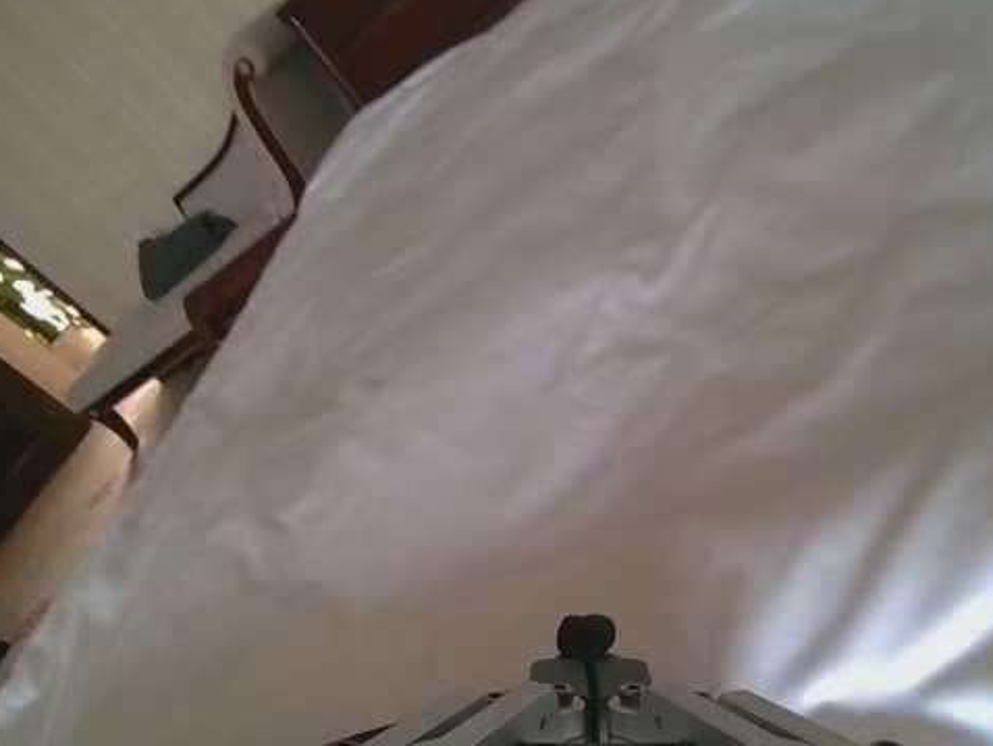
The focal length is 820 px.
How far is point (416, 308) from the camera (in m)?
0.646
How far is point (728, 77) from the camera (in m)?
0.543
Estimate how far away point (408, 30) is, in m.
2.704
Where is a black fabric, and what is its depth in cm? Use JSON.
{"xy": [169, 256], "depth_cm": 352.7}
